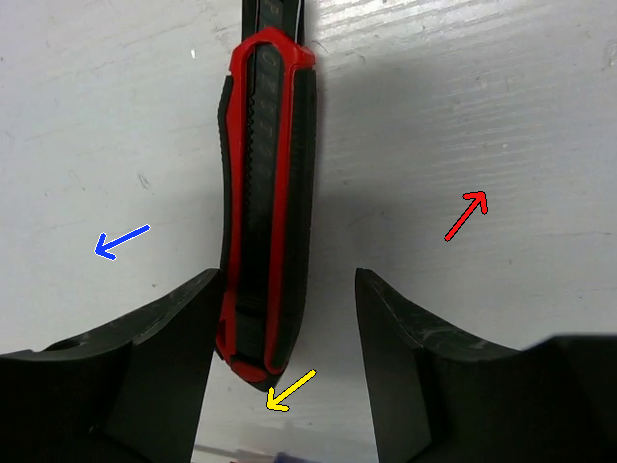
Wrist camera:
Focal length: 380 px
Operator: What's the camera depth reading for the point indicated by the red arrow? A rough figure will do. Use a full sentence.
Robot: The depth of the point indicated by the red arrow is 137 mm.
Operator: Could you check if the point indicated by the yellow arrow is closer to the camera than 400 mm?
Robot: yes
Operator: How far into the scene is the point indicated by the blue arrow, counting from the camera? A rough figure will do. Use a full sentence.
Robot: Seen from the camera, the point indicated by the blue arrow lies at a depth of 176 mm.
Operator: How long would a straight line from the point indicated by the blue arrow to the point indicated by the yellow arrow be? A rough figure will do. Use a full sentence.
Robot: distance from the point indicated by the blue arrow to the point indicated by the yellow arrow is roughly 117 mm
